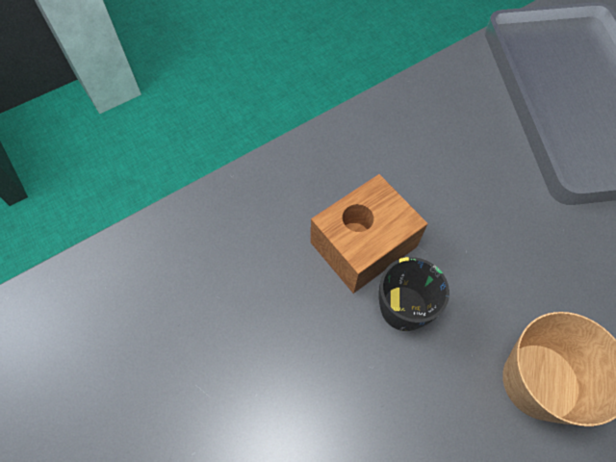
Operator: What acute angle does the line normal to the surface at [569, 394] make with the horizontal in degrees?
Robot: roughly 90 deg
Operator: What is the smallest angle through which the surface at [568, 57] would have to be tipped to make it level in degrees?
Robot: roughly 0 deg
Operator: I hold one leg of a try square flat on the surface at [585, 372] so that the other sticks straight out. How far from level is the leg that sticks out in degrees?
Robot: roughly 11 deg
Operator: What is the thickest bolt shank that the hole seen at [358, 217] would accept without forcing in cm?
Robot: roughly 3.3 cm
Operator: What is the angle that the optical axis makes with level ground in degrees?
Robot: roughly 62 deg
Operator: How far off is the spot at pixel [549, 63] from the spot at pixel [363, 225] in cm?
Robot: roughly 37.1 cm
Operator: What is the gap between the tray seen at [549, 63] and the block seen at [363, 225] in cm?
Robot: roughly 17.9 cm
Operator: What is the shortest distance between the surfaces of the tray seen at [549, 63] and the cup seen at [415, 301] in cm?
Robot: roughly 20.1 cm
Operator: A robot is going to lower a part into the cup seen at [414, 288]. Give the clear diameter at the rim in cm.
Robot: roughly 6.0 cm
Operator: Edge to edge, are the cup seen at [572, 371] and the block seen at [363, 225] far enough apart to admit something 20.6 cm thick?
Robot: no
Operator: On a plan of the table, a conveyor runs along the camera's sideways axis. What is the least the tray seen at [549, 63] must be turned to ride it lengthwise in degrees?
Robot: roughly 83 deg
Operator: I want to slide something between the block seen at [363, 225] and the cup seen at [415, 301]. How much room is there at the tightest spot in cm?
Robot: roughly 1.2 cm
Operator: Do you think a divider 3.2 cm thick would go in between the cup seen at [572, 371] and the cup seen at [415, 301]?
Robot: yes
